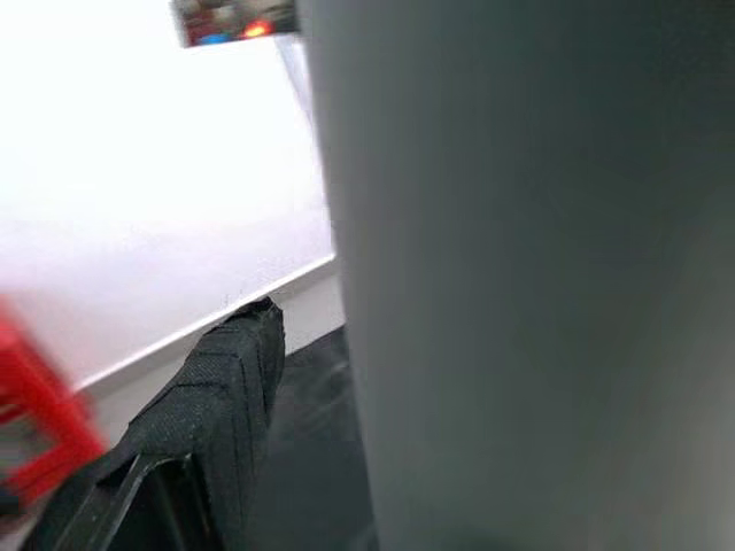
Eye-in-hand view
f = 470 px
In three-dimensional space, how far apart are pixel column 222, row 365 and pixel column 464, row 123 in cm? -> 5.9 centimeters or so.
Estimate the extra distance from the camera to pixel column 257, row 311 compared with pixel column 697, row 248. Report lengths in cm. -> Pixel column 257, row 311 is farther by 6.0 centimeters.
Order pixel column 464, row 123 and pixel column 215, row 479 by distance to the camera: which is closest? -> Should be pixel column 464, row 123.
